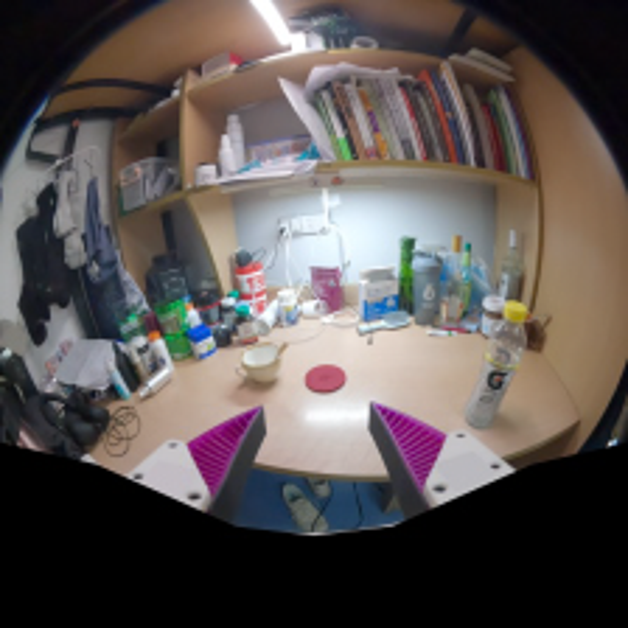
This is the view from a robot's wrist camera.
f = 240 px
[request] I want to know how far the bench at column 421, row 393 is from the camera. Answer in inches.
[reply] 18.1 in from the camera.
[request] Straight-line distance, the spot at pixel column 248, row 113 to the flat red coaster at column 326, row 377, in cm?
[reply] Close to 98.1 cm.
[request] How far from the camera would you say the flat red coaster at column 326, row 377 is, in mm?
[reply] Depth: 542 mm.
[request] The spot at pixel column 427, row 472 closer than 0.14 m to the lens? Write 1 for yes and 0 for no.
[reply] 1
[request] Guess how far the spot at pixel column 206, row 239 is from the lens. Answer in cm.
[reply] Close to 68.1 cm.
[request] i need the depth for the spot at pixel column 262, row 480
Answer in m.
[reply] It's 1.030 m away.
